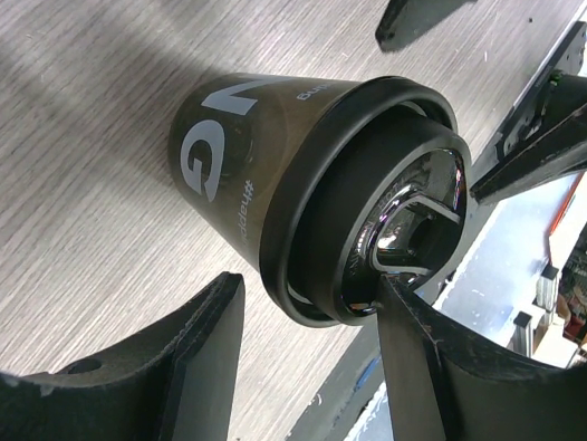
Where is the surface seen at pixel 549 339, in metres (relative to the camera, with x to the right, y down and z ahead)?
(0.597, 0.278, 0.976)

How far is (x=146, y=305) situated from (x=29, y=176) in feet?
0.270

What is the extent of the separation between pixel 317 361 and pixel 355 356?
5.8cm

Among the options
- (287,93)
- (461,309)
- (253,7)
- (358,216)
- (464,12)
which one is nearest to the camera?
(358,216)

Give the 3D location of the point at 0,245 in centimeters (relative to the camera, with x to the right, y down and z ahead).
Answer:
(-10.6, 0.9, 16.3)

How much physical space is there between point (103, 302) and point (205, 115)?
0.322 feet

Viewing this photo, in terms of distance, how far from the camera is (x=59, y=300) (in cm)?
18.6

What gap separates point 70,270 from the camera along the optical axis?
7.28 inches

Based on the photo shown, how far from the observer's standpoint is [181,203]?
0.211m

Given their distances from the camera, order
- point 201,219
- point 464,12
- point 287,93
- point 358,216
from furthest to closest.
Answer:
point 464,12 → point 201,219 → point 287,93 → point 358,216

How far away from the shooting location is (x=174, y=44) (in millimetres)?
181

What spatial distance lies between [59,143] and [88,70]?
29 millimetres

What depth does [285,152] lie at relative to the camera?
5.00 inches

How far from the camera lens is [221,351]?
0.371 feet

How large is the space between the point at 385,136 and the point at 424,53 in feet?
0.698

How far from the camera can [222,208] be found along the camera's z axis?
0.151m

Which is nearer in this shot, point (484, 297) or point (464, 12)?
point (464, 12)

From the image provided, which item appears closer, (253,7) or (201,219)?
(253,7)

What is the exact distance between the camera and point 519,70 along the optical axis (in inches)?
16.91

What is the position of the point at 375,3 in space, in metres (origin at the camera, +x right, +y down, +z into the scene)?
(0.048, -0.126, 0.253)

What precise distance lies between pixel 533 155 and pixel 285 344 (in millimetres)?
235

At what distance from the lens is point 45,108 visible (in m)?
0.158

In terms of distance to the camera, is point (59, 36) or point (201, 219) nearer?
point (59, 36)
